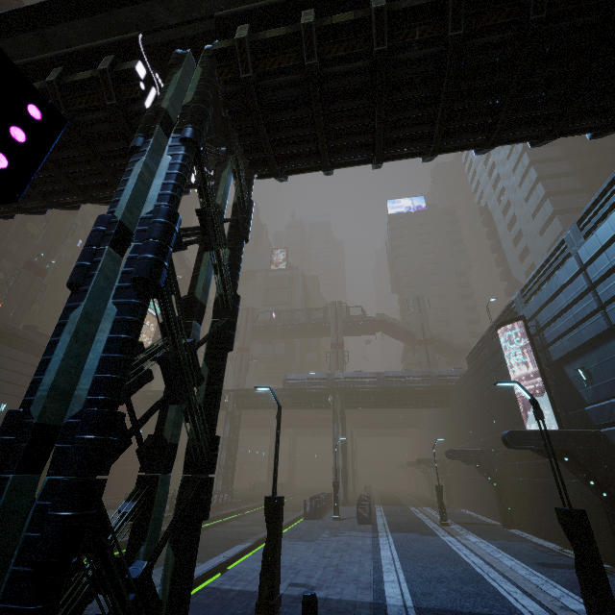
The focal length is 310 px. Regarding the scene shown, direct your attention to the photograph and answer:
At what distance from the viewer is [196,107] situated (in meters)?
5.96

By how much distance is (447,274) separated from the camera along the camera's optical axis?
70.1 meters

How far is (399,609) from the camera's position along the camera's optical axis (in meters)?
8.10

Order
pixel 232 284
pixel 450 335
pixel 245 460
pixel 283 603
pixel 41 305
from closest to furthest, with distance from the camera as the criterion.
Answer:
pixel 232 284, pixel 283 603, pixel 41 305, pixel 450 335, pixel 245 460

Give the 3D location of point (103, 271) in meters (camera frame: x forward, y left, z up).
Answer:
(4.45, 2.95, 0.52)

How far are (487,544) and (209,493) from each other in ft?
59.6

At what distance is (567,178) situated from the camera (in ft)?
127

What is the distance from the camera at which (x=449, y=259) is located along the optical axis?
7175 cm

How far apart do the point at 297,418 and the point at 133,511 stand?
53.5m

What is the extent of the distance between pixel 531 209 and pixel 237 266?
4840 cm

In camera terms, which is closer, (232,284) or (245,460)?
(232,284)

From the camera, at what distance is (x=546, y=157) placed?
41.0 m

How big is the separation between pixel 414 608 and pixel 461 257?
7408 cm

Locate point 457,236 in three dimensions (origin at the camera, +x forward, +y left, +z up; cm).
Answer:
(7431, -3634, 1707)

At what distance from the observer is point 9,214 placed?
33.5ft

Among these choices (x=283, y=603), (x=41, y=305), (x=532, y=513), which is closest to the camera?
(x=283, y=603)

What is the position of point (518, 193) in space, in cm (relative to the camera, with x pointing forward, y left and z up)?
(4466, -3063, 1654)

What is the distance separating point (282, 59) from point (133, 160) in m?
3.57

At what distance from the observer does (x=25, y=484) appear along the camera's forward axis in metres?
3.28

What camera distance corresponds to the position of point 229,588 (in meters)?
9.23

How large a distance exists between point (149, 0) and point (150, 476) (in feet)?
31.9

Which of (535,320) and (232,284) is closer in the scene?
(232,284)

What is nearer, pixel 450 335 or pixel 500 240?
pixel 500 240
